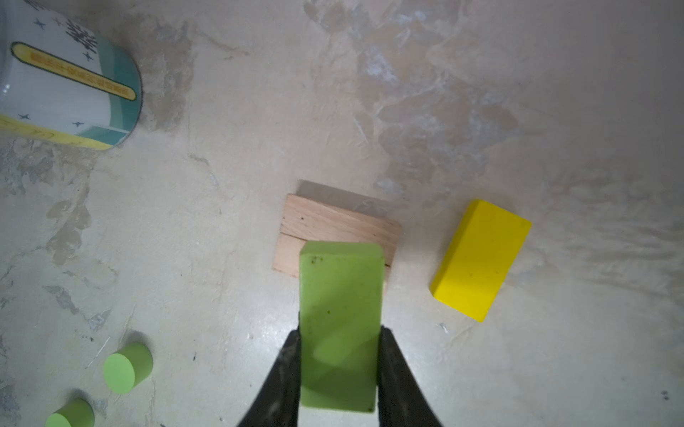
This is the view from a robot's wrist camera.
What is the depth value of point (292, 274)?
Roughly 158mm.
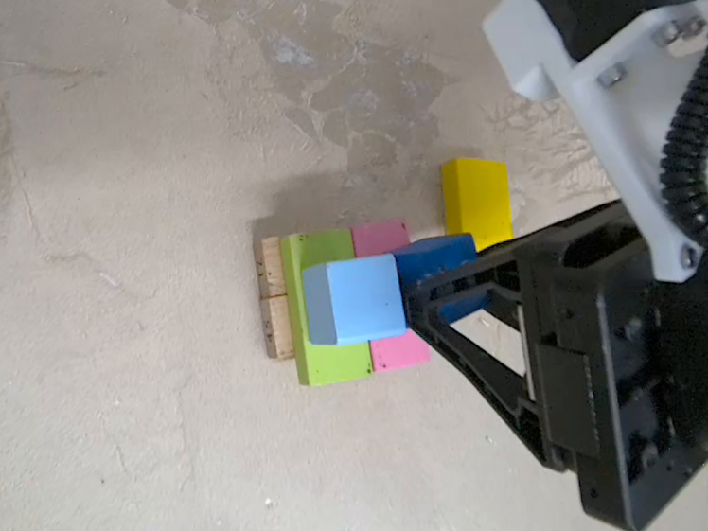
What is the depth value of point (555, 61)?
Roughly 181mm.
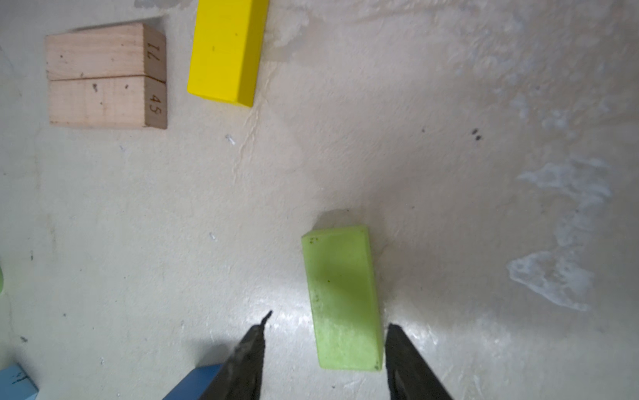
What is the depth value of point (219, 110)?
Roughly 145mm.
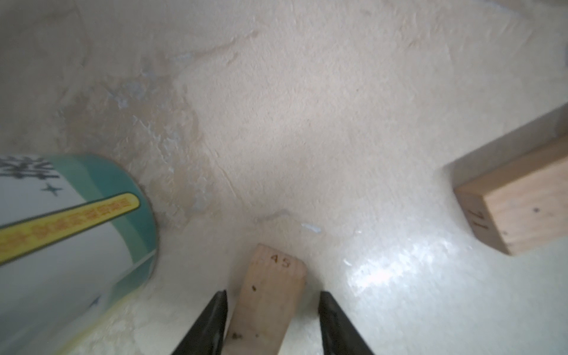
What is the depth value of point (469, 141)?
Roughly 85mm.
